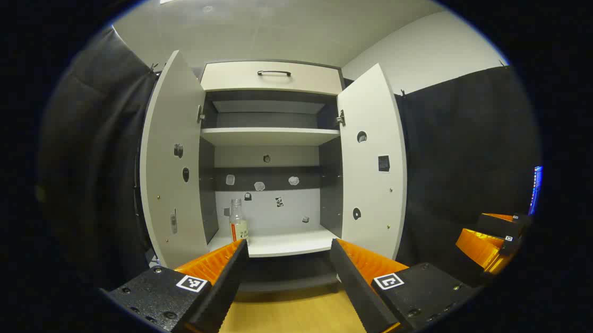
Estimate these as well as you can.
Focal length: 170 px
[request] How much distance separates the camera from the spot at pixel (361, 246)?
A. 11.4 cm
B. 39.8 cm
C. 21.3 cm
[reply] B. 39.8 cm
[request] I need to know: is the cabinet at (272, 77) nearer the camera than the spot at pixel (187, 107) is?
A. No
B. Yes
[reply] A. No
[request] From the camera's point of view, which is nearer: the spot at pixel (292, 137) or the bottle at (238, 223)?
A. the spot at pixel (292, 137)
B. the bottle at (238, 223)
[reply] B. the bottle at (238, 223)
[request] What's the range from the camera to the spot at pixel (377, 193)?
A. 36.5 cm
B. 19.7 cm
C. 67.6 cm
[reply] A. 36.5 cm
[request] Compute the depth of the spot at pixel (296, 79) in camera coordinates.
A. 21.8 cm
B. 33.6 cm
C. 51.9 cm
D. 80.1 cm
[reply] C. 51.9 cm
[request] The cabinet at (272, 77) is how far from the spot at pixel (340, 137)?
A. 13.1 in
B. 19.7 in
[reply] A. 13.1 in
